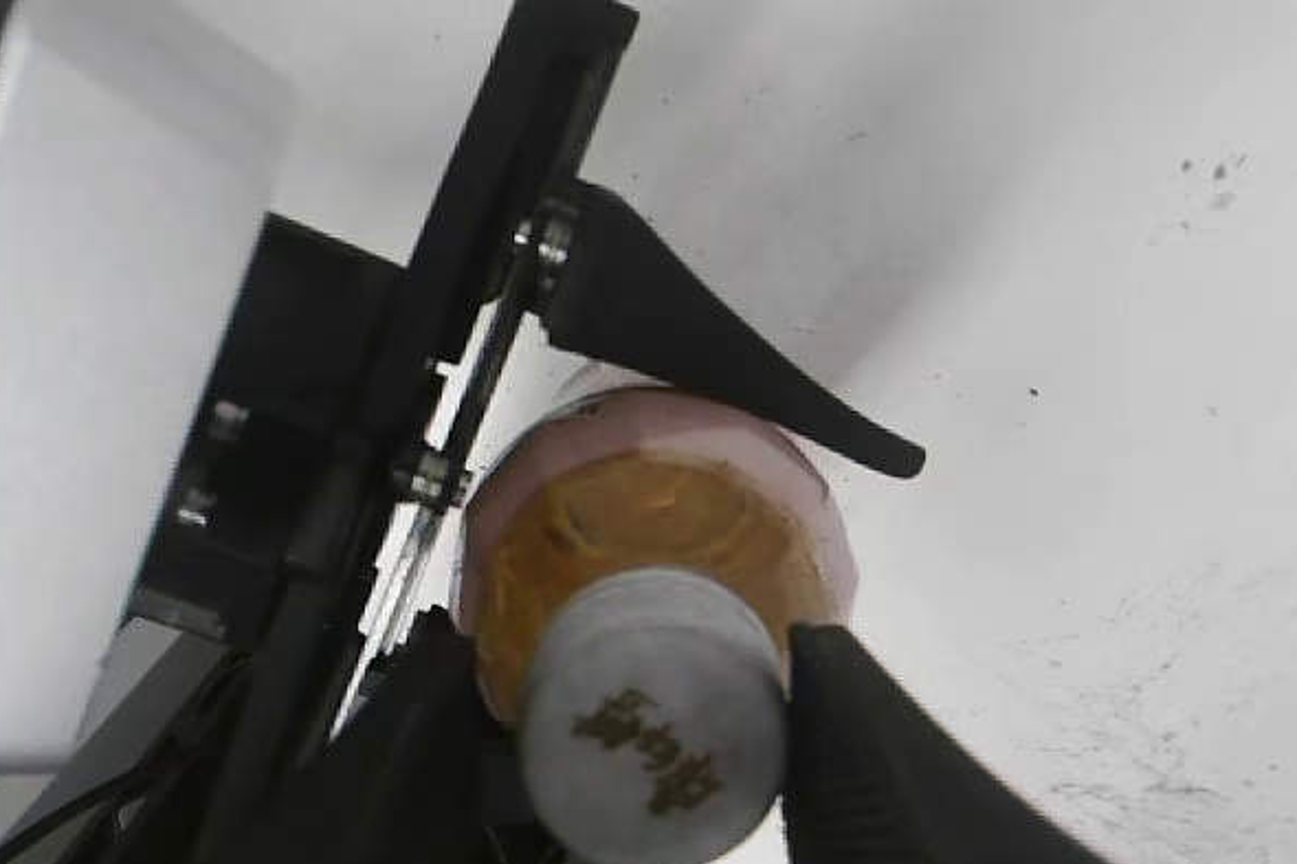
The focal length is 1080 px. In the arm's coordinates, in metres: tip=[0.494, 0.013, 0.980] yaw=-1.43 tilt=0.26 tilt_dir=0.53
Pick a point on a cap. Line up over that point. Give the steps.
Cap: pixel (656, 717)
Going straight down, the gripper lands at: (634, 713)
Error right in the image ~ 0.003 m
Error up in the image ~ 0.006 m
Image right, in the arm's axes = (cos(yaw), sin(yaw)) = (cos(-1.43), sin(-1.43)) = (0.140, -0.990)
Image up, in the arm's axes = (-sin(yaw), cos(yaw)) = (0.990, 0.140)
Move = error right * image right + error up * image up = 0.003 * (0.140, -0.990) + 0.006 * (0.990, 0.140) = (0.006, -0.002) m
Target = tip + move = (0.494, 0.013) + (0.006, -0.002) = (0.500, 0.011) m
Length of the move = sqrt(0.006**2 + (-0.002)**2) = 0.006 m
Lined up already (within 0.02 m)? 0.006 < 0.02, so yes
